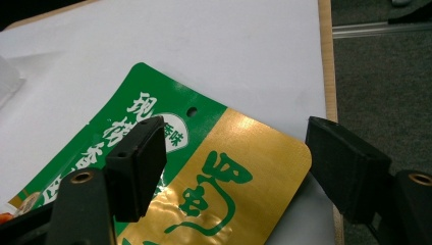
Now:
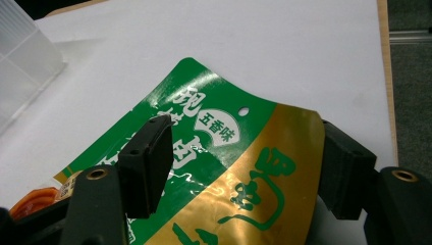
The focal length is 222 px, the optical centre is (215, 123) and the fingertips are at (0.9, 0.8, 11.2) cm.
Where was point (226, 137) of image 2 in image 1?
[175, 141]
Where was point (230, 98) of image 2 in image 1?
[180, 100]
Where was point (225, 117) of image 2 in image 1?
[175, 121]
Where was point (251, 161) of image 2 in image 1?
[198, 165]
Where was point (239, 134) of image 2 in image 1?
[188, 137]
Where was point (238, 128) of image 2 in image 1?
[187, 130]
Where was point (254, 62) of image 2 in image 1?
[207, 67]
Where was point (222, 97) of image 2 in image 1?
[172, 100]
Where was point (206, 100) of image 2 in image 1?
[157, 105]
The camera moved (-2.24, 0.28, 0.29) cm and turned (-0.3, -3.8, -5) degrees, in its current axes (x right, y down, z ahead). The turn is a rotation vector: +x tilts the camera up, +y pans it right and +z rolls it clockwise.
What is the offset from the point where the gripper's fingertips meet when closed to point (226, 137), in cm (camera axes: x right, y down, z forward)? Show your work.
Match in image 1: (175, 141)
Lens distortion: small
Without the rotation = (175, 141) rotated by (0.3, 3.8, 5) degrees = (189, 137)
Shift in x = 189 - 226 = -37 px
Pixels from centre = 189 - 215 = -26 px
Depth = (focal length × move right - pixels from centre × move ahead) / shift = (222 × (-2.24) - (-26) × 0.29) / (-37) = (-497.28 - (-7.54)) / (-37) = -489.74 / (-37) = 13.2 cm
Right of the camera = (x - centre x) × depth / focal length = (226 - 215) × 13.2 / 222 = 0.7 cm
Down from the camera = (y - centre y) × depth / focal length = (137 - 123) × 13.2 / 222 = 0.8 cm
From the fingertips = (right, down, depth) - fingertips = (0.7, 0.8, 13.2) - (0.9, 0.8, 11.2) = (-0.2, 0.0, 2.0) cm
Is that point where the fingertips would close? no
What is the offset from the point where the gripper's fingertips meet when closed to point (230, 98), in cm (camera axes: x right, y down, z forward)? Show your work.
Match in image 1: (180, 100)
Lens distortion: small
Without the rotation = (180, 100) rotated by (0.3, 3.8, 5) degrees = (197, 97)
Shift in x = 197 - 230 = -33 px
Pixels from centre = 197 - 215 = -18 px
Depth = (focal length × move right - pixels from centre × move ahead) / shift = (222 × (-2.24) - (-18) × 0.29) / (-33) = (-497.28 - (-5.22)) / (-33) = -492.06 / (-33) = 14.9 cm
Right of the camera = (x - centre x) × depth / focal length = (230 - 215) × 14.9 / 222 = 1.0 cm
Down from the camera = (y - centre y) × depth / focal length = (98 - 123) × 14.9 / 222 = -1.7 cm
From the fingertips = (right, down, depth) - fingertips = (1.0, -1.7, 14.9) - (0.9, 0.8, 11.2) = (0.1, -2.5, 3.7) cm
Is that point where the fingertips would close? no
